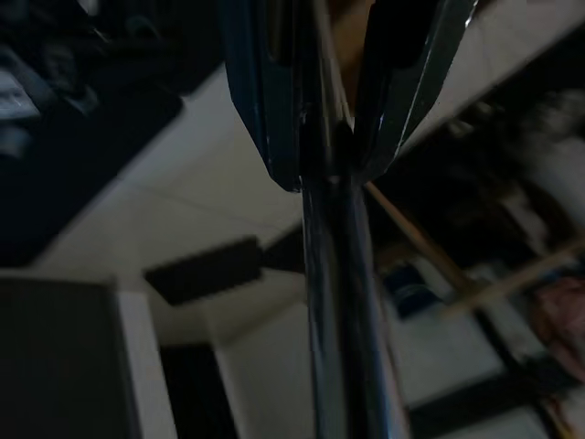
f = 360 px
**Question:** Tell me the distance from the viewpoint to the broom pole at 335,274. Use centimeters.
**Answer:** Approximately 8.0 cm

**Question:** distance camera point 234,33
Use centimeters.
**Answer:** Approximately 6.3 cm

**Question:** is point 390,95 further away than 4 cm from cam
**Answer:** Yes

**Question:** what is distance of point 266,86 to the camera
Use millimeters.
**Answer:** Approximately 65 mm

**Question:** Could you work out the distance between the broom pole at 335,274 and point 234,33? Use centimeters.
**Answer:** Approximately 5.1 cm

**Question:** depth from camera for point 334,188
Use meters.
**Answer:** Approximately 0.088 m

